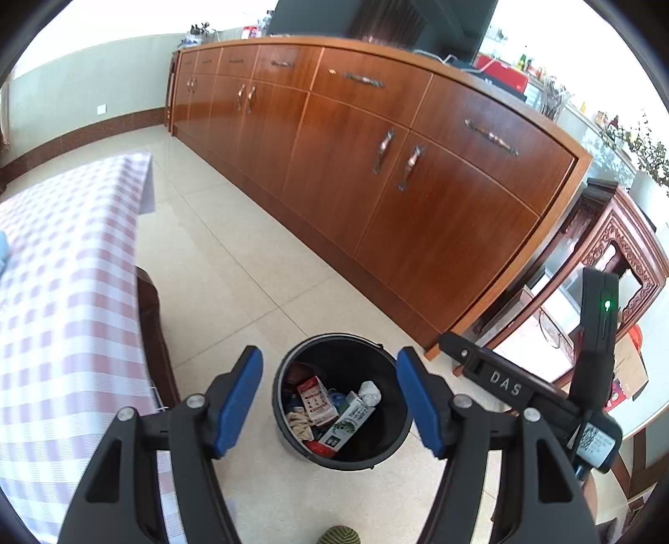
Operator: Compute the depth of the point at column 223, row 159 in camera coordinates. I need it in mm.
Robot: 1152 mm
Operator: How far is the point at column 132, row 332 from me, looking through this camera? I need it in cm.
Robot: 16.6 cm
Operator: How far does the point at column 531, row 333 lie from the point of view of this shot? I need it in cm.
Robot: 55.2 cm
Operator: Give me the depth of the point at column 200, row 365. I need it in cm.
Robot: 56.3 cm
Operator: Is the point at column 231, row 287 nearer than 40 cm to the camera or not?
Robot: no
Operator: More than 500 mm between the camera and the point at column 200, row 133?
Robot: yes
